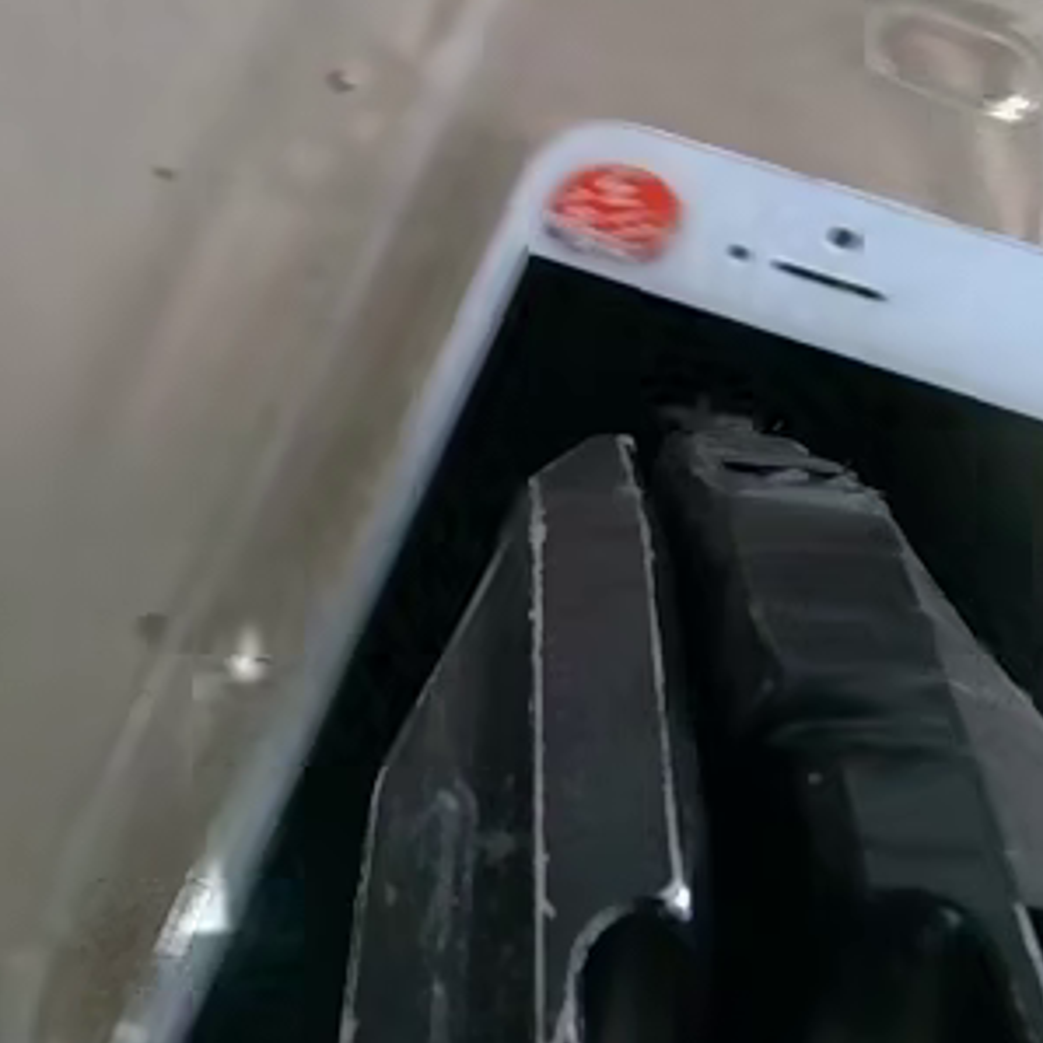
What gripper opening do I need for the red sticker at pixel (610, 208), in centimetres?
1.0cm
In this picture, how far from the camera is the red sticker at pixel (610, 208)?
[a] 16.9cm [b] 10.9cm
[b]
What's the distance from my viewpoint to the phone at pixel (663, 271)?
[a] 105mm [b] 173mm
[a]
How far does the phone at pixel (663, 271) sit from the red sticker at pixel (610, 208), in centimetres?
0.8cm
